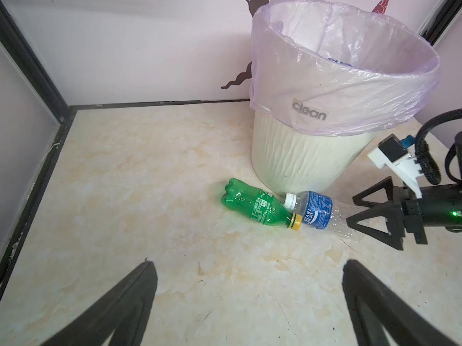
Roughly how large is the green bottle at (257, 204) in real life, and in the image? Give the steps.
Physical size ≈ 15.6 cm
Opposite edges: (225, 190), (300, 223)
Size in the image = √((300 − 225)² + (223 − 190)²) = 82 px
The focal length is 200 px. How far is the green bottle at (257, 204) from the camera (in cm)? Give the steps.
Distance from the camera = focal length × physical size ÷ size in the image = 200 × 15.6 ÷ 82 = 38.0 cm
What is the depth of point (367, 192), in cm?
38.6
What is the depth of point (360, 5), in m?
0.602
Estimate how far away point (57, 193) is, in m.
0.399
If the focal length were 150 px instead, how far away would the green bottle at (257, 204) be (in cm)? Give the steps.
Distance from the camera = focal length × physical size ÷ size in the image = 150 × 15.6 ÷ 82 = 28.5 cm
